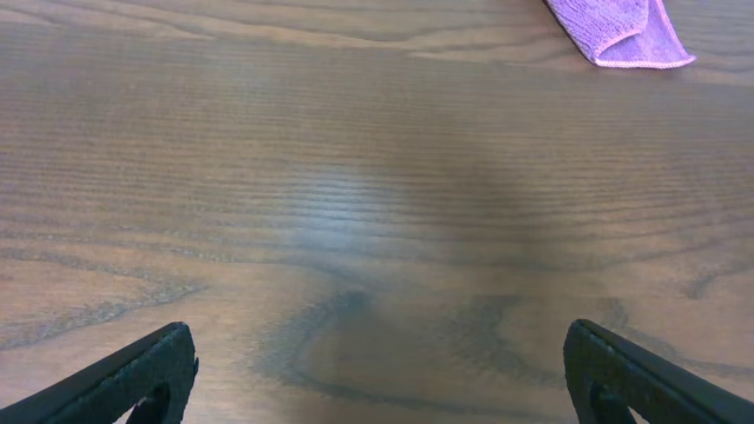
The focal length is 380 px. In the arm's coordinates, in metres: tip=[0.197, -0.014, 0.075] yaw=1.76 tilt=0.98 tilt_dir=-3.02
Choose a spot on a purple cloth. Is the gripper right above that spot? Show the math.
Purple cloth: pixel (621, 33)
Where the gripper would land: (353, 390)
Gap right in the picture ~ 0.201 m
Gap up in the picture ~ 0.256 m
Picture right, in the arm's axes = (cos(yaw), sin(yaw)) = (cos(1.76), sin(1.76)) = (-0.188, 0.982)
Picture up, in the arm's axes = (-sin(yaw), cos(yaw)) = (-0.982, -0.188)
Move = gap right * picture right + gap up * picture up = 0.201 * (-0.188, 0.982) + 0.256 * (-0.982, -0.188) = (-0.289, 0.149) m
New position = tip + move = (0.197, -0.014) + (-0.289, 0.149) = (-0.092, 0.135) m
Length of the move = sqrt((-0.289)**2 + 0.149**2) = 0.325 m
Lined up (within 0.02 m)? 0.325 >= 0.02, so no
